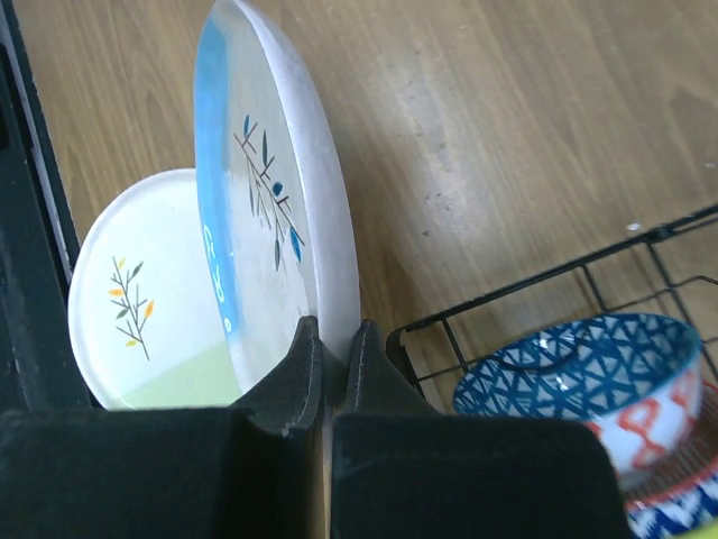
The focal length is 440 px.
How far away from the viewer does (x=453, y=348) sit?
299 millimetres

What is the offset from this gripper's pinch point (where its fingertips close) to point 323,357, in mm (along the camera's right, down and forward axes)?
(-3, 1, -41)

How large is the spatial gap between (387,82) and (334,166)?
22.9cm

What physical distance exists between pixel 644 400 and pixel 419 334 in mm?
158

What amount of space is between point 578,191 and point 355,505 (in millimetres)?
304

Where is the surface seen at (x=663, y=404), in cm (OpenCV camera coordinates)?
(11.6, 5.1, 16.8)

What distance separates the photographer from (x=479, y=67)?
31.0cm

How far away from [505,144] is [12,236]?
439mm

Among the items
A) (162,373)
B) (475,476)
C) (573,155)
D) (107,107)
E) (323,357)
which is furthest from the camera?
(107,107)

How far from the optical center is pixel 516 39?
0.30 metres

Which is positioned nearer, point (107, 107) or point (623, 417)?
point (623, 417)

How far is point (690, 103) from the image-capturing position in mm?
276

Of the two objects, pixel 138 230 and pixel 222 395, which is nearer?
pixel 222 395

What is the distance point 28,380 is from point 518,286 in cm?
42.0

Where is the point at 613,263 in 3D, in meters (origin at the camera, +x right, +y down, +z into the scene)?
(0.161, -0.005, 0.280)

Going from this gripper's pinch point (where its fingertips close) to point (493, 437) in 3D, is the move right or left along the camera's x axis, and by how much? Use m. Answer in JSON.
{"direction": "right", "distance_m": 0.016}

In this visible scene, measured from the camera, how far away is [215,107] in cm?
23.1

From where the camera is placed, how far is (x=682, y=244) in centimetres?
27.0

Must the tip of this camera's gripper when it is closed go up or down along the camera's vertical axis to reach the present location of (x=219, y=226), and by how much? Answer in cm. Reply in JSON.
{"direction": "up", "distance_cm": 4.7}

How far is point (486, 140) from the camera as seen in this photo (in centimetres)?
30.5

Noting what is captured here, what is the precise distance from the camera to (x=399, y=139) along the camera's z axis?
32.1 centimetres

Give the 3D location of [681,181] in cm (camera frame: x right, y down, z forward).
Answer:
(20.1, -5.7, 27.4)

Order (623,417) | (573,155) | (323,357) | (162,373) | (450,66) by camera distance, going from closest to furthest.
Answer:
1. (323,357)
2. (623,417)
3. (573,155)
4. (450,66)
5. (162,373)

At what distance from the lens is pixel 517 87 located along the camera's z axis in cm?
30.3

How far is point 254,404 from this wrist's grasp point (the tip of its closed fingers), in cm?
7.0

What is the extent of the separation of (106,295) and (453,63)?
0.33 meters
